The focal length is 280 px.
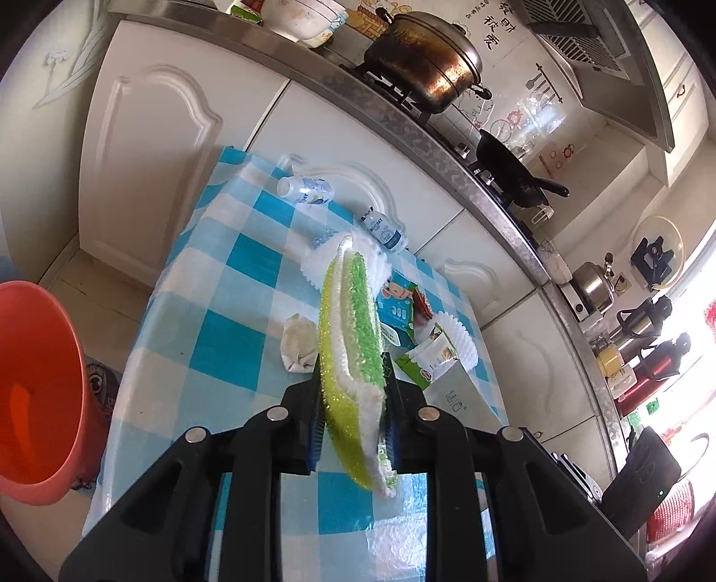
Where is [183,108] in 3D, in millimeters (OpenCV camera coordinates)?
(-294, -318, 325)

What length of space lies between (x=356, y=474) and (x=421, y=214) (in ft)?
1.673

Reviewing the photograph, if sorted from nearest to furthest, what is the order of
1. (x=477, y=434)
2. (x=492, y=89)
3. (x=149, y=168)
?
(x=477, y=434) → (x=149, y=168) → (x=492, y=89)

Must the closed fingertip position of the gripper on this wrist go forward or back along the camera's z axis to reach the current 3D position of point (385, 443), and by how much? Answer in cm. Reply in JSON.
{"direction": "back", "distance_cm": 4.7}

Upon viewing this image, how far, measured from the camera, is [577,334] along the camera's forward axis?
1.741 feet

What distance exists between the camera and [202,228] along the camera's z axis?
0.250 metres

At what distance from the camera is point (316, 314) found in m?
0.289

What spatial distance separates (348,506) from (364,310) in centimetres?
17.9

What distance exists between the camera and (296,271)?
30.7cm

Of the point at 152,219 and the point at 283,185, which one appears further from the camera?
the point at 152,219

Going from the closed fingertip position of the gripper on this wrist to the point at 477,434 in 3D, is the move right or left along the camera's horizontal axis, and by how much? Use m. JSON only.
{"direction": "right", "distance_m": 0.039}

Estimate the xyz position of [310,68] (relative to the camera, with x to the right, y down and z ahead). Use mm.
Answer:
(-64, -327, 300)

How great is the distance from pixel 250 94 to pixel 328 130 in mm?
148

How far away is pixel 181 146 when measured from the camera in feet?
1.233

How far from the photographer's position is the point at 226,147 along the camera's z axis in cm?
38.3

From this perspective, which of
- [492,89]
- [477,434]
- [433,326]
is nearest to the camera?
[477,434]

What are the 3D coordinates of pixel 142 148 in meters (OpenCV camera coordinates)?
(-0.410, -0.278, 0.357)

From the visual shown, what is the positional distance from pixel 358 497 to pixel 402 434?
0.568 ft

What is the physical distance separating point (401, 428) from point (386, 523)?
198 mm

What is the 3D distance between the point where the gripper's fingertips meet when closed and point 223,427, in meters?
0.112

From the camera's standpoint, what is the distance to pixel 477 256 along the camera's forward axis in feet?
2.019

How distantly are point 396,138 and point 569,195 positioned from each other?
996mm

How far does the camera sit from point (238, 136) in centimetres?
38.5

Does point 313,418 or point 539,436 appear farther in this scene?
point 539,436

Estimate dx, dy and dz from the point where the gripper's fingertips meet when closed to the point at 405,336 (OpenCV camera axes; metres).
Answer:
(0.070, 0.026, 0.237)

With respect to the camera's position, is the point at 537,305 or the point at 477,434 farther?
the point at 537,305

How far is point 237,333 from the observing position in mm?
213
